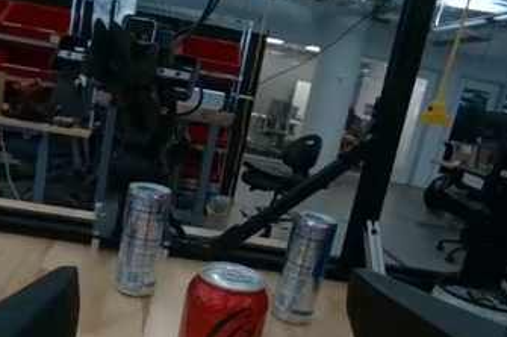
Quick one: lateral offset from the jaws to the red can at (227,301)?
right by 0.023 metres

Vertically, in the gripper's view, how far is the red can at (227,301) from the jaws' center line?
down by 0.131 metres

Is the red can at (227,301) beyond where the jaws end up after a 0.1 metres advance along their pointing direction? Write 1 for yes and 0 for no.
1

